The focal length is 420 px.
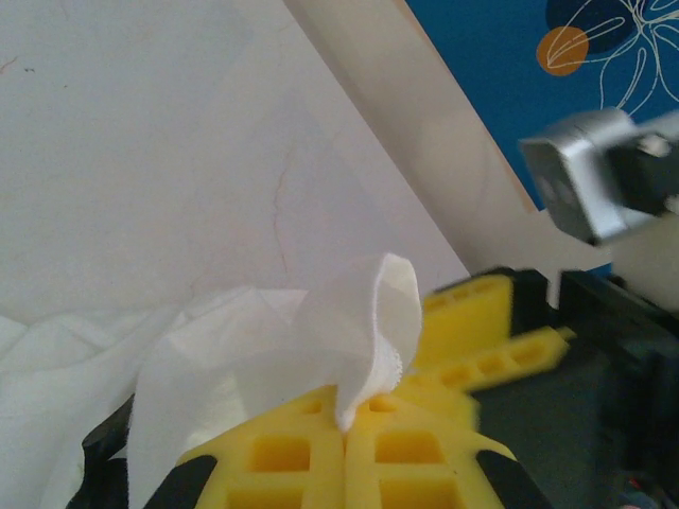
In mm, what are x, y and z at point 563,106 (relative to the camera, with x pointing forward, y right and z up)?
(574, 311, 205)

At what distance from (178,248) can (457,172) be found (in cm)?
48.9

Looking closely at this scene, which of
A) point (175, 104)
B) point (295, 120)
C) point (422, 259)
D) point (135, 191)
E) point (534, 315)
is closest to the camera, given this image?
point (534, 315)

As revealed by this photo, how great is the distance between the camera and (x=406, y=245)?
23.29 inches

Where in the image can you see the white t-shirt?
(354, 317)

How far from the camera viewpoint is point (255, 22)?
21.77 inches

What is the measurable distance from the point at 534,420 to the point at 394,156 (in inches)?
25.70

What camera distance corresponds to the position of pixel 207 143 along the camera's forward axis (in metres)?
0.417

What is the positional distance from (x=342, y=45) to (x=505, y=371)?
26.56 inches

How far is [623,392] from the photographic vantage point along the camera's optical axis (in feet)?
0.375

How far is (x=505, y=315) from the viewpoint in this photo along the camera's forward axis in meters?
0.182

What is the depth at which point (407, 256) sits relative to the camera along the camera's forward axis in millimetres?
584

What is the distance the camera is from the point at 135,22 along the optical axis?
414 mm

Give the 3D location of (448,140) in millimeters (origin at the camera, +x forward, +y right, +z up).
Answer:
(672, 174, 183)

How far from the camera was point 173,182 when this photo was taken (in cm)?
37.3

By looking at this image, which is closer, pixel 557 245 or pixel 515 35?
pixel 515 35

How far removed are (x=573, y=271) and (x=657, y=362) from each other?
0.065 metres

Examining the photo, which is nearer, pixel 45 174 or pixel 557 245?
pixel 45 174
